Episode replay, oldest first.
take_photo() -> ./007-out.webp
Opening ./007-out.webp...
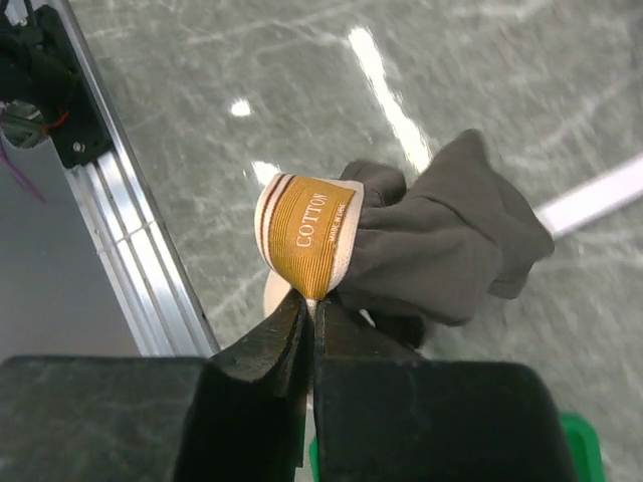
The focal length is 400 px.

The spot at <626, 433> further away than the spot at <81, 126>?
No.
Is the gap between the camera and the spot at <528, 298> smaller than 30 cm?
No.
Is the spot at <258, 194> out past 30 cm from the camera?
Yes.
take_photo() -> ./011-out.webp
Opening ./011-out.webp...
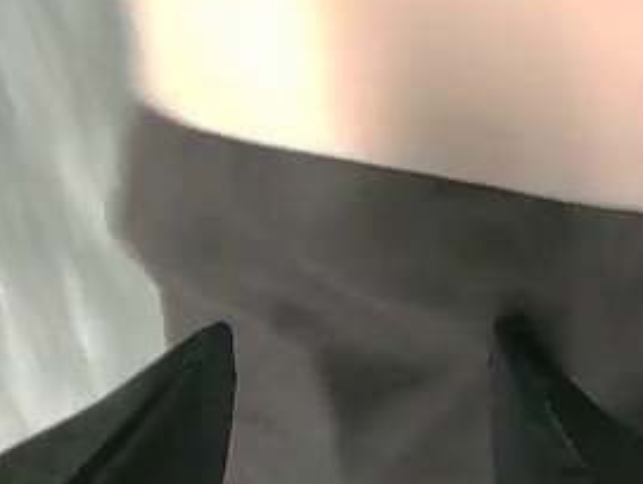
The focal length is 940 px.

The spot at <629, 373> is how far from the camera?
Roughly 14.9 cm.
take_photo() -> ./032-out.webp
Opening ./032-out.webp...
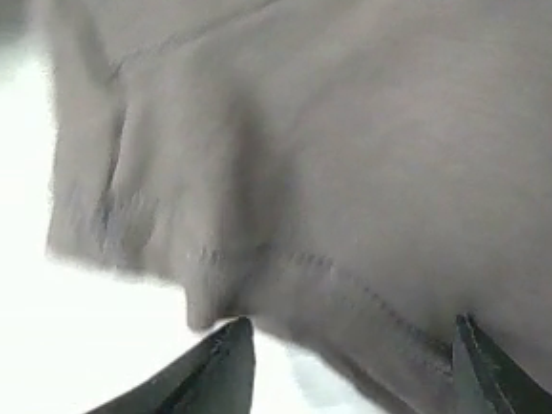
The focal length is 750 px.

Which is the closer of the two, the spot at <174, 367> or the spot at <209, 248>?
The spot at <174, 367>.
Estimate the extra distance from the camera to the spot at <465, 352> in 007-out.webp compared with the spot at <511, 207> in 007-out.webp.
Roughly 8.2 cm.
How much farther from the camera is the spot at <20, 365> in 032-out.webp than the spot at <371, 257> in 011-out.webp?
6.8 cm.
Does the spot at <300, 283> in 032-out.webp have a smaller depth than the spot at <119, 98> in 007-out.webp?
Yes.
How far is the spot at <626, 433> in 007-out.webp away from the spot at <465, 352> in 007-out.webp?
Roughly 16.1 cm.
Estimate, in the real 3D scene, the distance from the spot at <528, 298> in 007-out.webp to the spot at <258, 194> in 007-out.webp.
Roughly 30.0 cm.
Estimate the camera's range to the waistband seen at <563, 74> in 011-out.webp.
Roughly 13.4 cm.
